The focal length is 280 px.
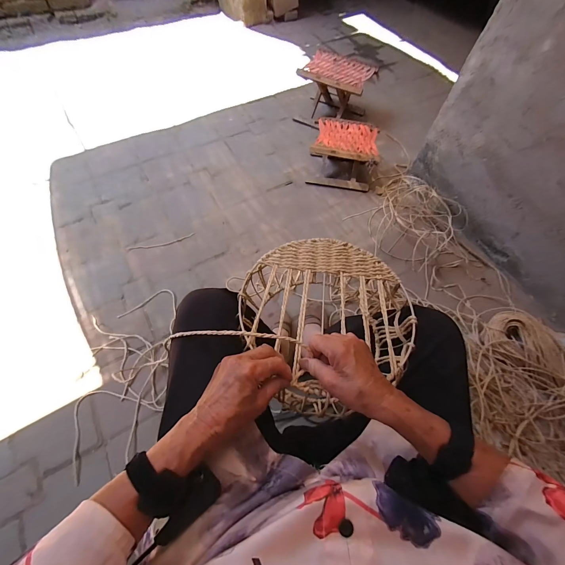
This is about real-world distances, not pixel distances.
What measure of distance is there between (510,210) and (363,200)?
0.534 metres

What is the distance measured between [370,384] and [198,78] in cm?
205.4

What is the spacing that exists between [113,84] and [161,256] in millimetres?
1298

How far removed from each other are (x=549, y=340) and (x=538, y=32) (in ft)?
2.851

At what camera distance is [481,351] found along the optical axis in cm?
93.0

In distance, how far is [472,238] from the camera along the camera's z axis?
1188mm

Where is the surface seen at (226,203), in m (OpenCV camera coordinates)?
(-0.240, -0.343, 1.208)

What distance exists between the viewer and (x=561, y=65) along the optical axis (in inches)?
29.21

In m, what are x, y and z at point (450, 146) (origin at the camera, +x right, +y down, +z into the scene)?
(0.657, -0.533, 1.091)

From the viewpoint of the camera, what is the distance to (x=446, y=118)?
41.73 inches

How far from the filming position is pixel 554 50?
0.740m

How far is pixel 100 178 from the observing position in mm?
1200

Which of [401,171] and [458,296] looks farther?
[401,171]

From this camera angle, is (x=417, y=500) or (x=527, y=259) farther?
(x=527, y=259)

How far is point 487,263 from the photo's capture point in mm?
1171

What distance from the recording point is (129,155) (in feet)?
4.194

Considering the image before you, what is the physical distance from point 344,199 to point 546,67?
69.2 centimetres

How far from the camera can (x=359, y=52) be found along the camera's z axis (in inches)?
78.19

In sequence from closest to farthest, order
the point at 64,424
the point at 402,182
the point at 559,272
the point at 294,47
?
the point at 64,424 < the point at 559,272 < the point at 402,182 < the point at 294,47

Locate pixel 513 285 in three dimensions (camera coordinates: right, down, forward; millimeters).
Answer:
(937, 10, 1135)

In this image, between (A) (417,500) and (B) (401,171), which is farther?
(B) (401,171)

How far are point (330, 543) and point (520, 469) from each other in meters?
0.201

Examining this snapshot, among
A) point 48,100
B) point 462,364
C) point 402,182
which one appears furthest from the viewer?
point 48,100
